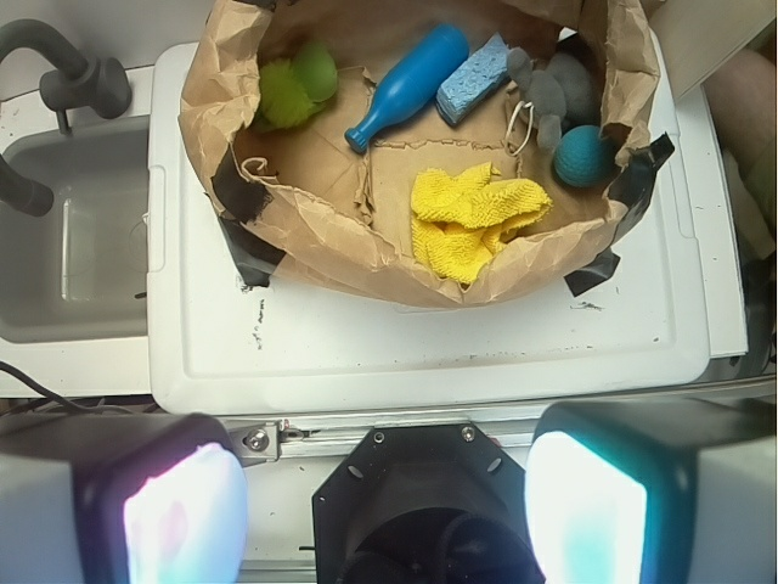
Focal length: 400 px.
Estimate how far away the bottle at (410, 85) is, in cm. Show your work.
True size: about 11.3 cm
Opposite edges: (351, 145), (463, 33)
Size in pixels = sqrt((463 - 351)^2 + (145 - 33)^2) = 158 px
Depth = focal length * true size / size in pixels = 400 * 11.3 / 158 = 28.6 cm
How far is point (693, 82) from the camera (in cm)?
27.0
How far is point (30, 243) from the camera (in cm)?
33.9
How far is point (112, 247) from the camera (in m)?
0.357
